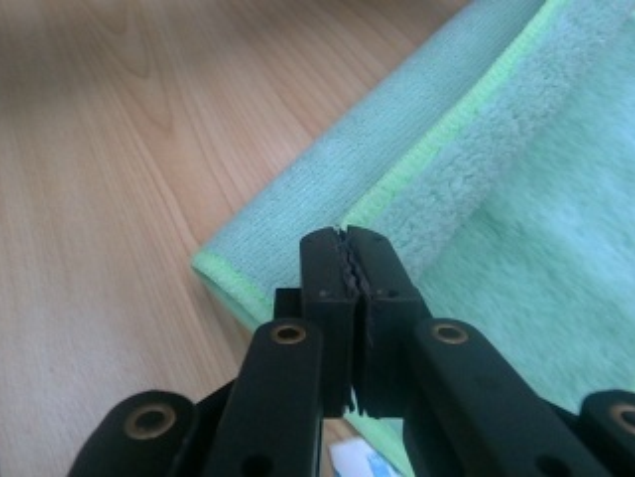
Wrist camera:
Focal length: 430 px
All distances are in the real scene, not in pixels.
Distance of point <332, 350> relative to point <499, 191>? approximately 133 mm
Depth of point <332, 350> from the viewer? approximately 77 mm
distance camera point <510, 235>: approximately 172 mm
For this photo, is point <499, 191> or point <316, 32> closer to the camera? point <499, 191>
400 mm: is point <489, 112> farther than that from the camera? no
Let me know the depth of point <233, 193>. approximately 184 mm
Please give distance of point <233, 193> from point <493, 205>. approximately 108 mm
